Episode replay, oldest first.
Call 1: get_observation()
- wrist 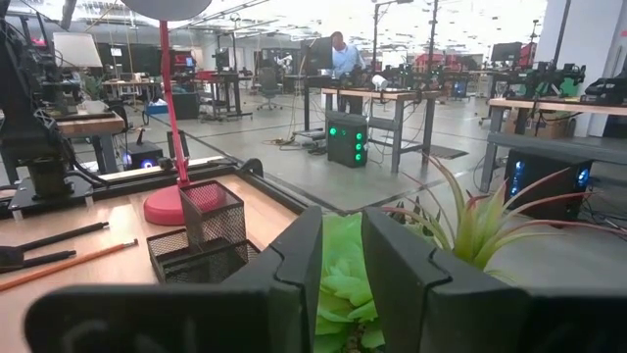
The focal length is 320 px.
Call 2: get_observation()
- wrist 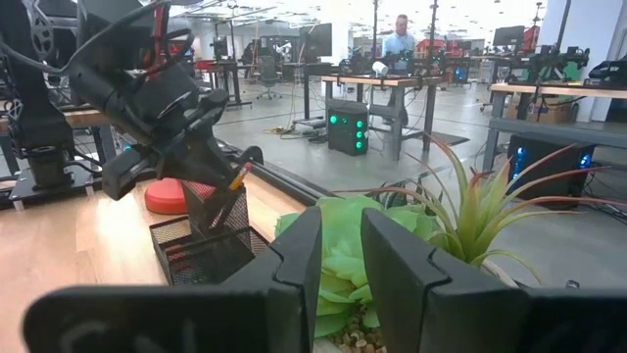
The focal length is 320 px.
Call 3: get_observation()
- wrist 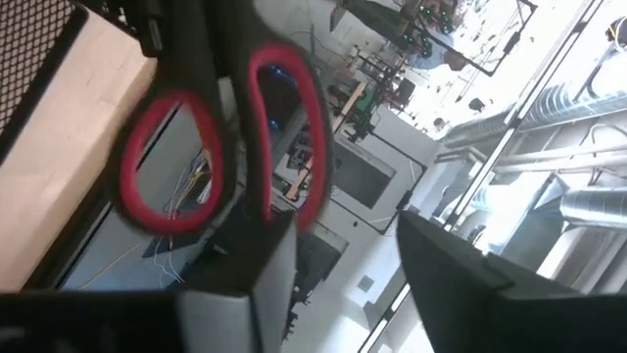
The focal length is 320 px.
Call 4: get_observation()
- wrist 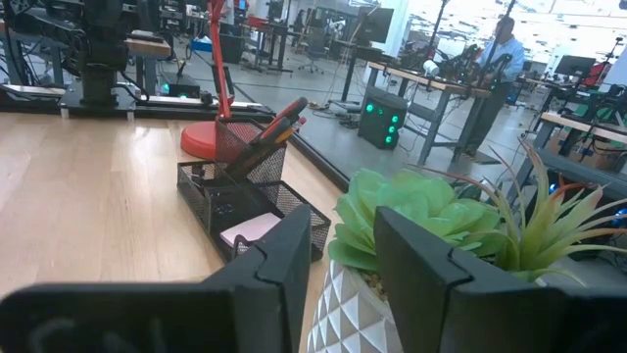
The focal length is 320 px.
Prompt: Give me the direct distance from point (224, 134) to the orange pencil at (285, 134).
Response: ~11.6 centimetres

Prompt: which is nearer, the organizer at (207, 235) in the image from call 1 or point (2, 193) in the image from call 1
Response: It looks like the organizer at (207, 235) in the image from call 1 is nearer.

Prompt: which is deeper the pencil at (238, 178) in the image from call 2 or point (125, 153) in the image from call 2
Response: The farther one is the pencil at (238, 178) in the image from call 2.

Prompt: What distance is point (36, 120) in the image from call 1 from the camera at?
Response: Maybe 54.9 centimetres.

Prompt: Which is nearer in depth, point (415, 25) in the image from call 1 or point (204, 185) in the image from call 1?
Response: Point (204, 185) in the image from call 1 is closer.

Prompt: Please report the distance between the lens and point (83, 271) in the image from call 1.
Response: 42.5 centimetres or so.

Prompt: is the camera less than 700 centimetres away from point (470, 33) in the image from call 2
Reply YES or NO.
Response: YES

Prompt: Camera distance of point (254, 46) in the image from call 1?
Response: Maybe 451.7 centimetres.

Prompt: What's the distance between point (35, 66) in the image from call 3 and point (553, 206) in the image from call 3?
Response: My estimate is 347.5 centimetres.

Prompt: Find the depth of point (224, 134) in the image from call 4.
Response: Maybe 43.9 centimetres.

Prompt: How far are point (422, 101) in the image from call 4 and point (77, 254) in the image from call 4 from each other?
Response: Somewhere around 370.0 centimetres.

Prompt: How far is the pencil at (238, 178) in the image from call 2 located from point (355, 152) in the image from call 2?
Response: Roughly 317.5 centimetres in a straight line.

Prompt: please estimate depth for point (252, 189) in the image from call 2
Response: 66.2 centimetres.

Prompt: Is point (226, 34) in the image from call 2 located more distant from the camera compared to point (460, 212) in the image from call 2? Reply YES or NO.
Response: YES

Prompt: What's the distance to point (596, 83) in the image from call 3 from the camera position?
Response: Point (596, 83) in the image from call 3 sits about 267.6 centimetres away.

